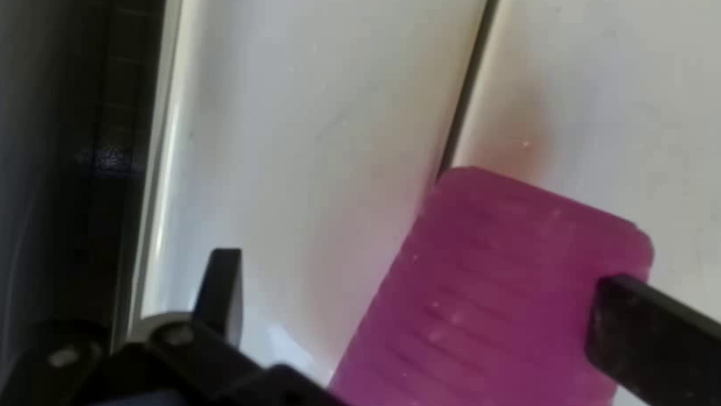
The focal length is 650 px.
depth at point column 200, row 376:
0.101 m.
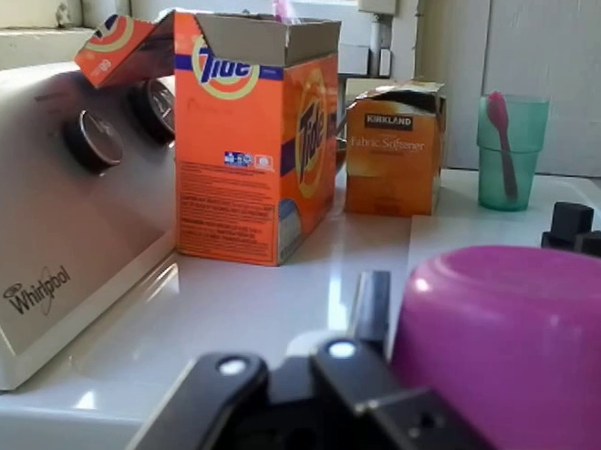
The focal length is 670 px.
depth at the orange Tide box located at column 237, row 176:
0.609 m.
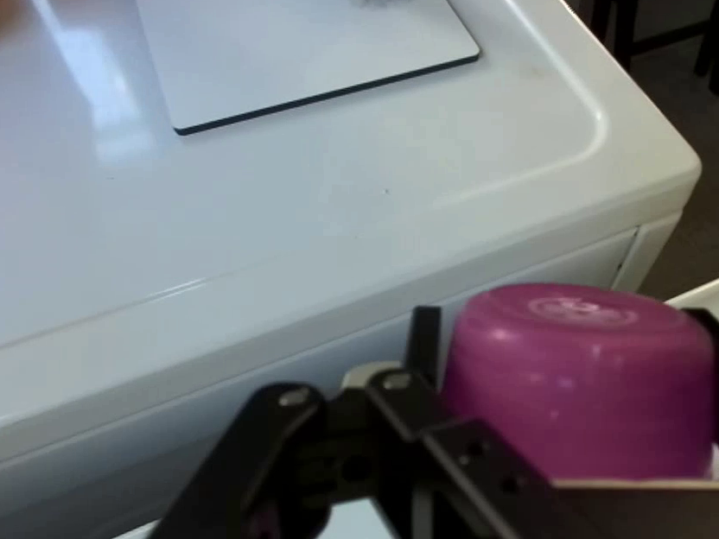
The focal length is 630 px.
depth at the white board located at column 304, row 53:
0.420 m.
